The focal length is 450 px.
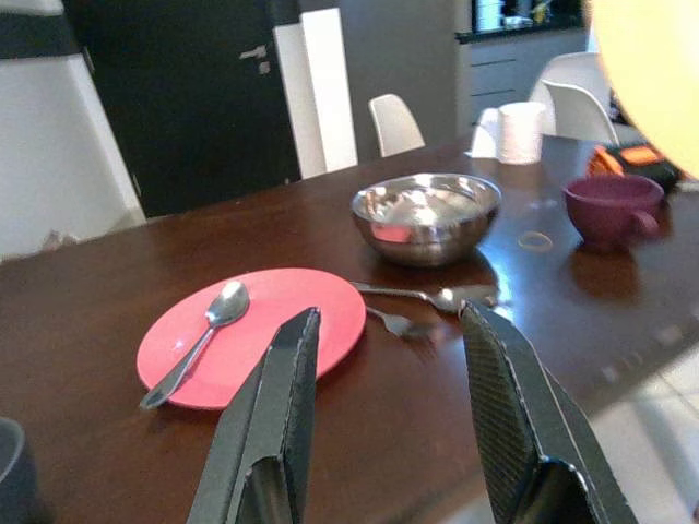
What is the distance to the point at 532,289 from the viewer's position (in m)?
0.44

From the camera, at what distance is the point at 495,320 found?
9.4 cm

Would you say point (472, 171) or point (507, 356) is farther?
point (472, 171)

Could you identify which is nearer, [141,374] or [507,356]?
[507,356]

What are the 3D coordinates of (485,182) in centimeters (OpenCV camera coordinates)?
(16.4, -9.7, 54.0)

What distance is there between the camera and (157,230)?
0.80 meters

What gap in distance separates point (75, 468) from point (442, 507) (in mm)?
265

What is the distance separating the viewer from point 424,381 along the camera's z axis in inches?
13.83

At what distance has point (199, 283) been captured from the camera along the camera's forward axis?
56.8cm

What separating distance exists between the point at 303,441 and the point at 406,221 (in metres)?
0.50

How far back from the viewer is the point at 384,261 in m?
0.54

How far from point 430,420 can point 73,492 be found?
0.26 metres

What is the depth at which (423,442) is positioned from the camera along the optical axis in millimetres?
301

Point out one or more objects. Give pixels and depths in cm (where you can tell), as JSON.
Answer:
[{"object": "glossy pink plate", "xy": [253, 335], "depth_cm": 43.1}, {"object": "spoon", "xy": [202, 340], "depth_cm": 41.1}, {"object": "shiny steel bowl", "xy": [426, 216]}, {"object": "purple cup", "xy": [611, 206]}]

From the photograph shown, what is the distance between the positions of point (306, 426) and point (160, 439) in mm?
309

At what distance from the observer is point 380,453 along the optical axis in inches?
11.68

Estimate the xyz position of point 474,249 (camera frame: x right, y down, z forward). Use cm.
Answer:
(14.6, -1.4, 52.5)

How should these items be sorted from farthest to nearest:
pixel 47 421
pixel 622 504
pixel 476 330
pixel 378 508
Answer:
pixel 47 421 → pixel 378 508 → pixel 476 330 → pixel 622 504
